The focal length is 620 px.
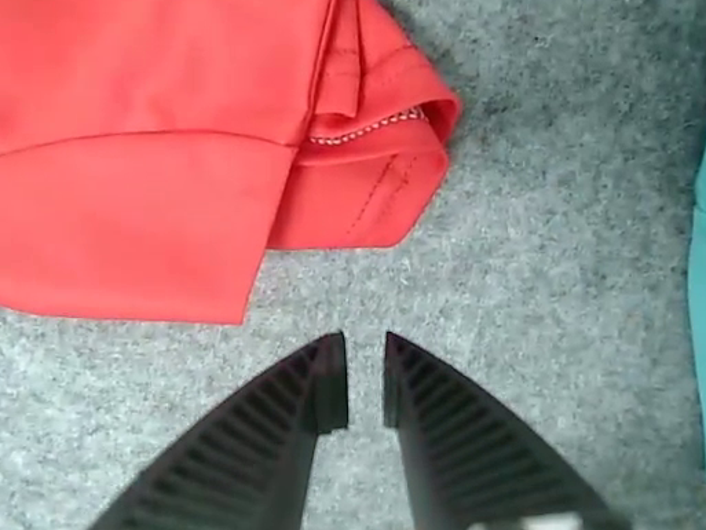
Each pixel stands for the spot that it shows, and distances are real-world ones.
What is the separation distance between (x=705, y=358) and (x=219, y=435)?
175mm

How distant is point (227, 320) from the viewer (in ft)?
0.570

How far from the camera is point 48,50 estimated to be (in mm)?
172

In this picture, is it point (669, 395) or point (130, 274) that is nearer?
point (130, 274)

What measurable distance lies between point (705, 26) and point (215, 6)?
0.464 feet

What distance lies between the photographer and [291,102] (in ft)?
0.551

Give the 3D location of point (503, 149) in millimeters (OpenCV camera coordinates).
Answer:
(47, -36, 192)

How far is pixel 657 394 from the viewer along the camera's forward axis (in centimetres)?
21.3

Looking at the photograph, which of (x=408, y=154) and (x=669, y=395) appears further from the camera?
(x=669, y=395)

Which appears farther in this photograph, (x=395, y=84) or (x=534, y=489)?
(x=395, y=84)

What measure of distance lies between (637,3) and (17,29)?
0.173 meters

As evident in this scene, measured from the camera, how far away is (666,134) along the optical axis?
18.7 centimetres

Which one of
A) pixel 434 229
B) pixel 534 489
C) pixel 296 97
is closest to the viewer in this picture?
pixel 534 489

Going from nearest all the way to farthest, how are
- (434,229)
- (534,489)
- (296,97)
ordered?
(534,489) → (296,97) → (434,229)

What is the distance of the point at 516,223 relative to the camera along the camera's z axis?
19.9 cm

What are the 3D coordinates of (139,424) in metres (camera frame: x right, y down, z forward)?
(-0.077, 0.057, 0.231)

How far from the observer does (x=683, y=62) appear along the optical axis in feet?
0.594

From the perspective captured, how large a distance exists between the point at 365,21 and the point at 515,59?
0.155 feet

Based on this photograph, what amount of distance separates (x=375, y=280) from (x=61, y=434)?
12.9cm

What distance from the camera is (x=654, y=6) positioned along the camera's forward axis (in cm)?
17.7

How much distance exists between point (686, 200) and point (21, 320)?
0.741ft

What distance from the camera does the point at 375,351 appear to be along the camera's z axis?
21.5 centimetres

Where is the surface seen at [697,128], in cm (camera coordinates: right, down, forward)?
(10.6, -4.2, 18.6)
